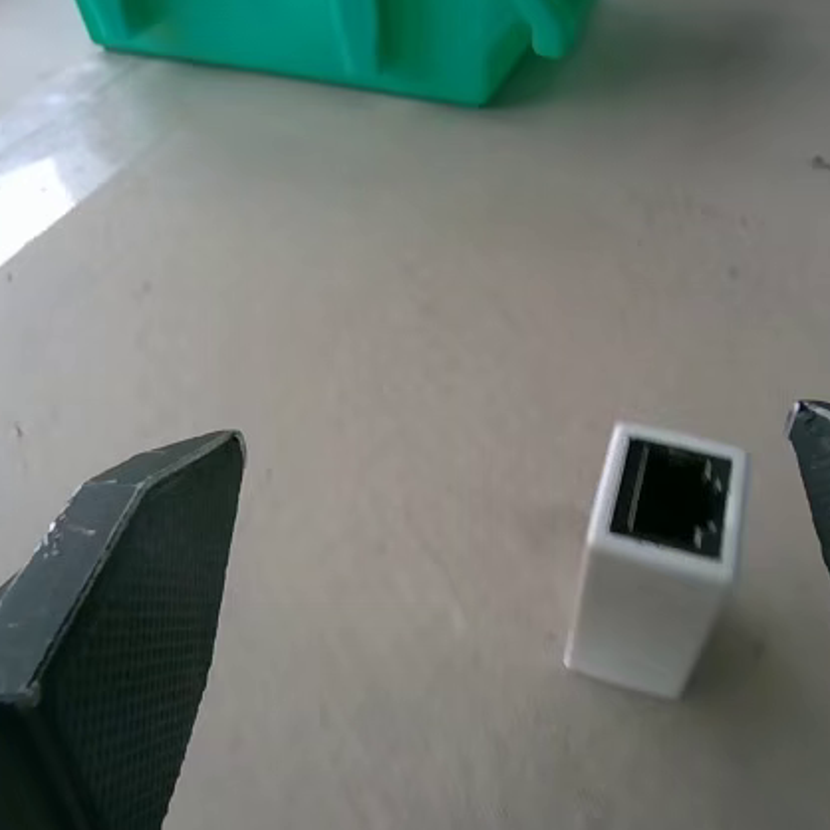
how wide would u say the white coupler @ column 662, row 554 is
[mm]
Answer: roughly 17 millimetres
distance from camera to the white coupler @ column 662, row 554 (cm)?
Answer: roughly 9.0 centimetres
